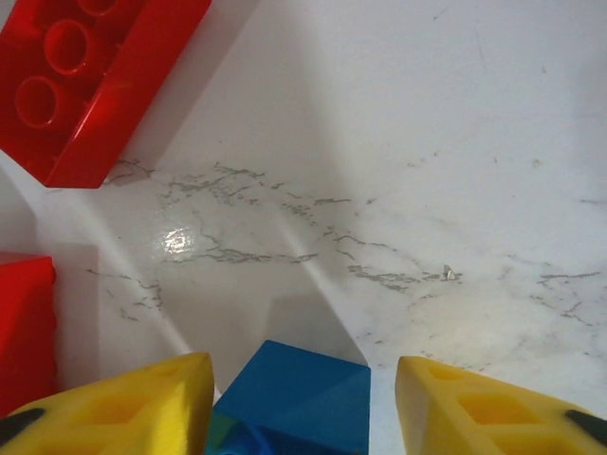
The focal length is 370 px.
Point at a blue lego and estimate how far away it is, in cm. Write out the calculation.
Location: (298, 402)
Opposite edges: (220, 398), (369, 398)
Size in the image = 369 − 220 = 149 px
Actual size ≈ 3.5 cm
Distance = focal length × actual size / size in the image = 370 × 3.5 / 149 = 8.7 cm
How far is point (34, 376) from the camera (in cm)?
11.5
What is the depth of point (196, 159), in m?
0.110
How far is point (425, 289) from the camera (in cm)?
10.1
